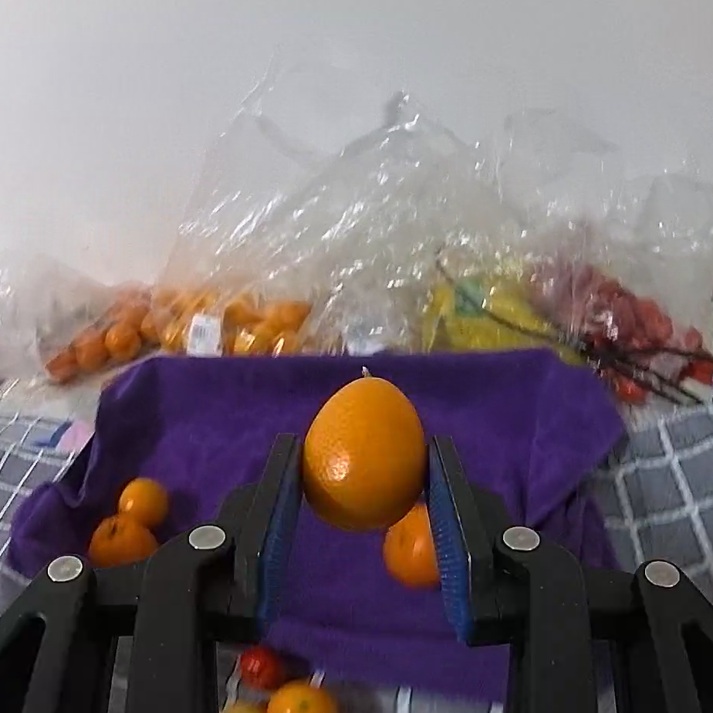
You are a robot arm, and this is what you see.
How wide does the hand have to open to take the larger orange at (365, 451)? Approximately 1.2 in.
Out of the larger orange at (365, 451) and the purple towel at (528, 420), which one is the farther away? The purple towel is deeper.
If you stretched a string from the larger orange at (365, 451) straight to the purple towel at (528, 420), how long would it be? It comes to 8.4 in.
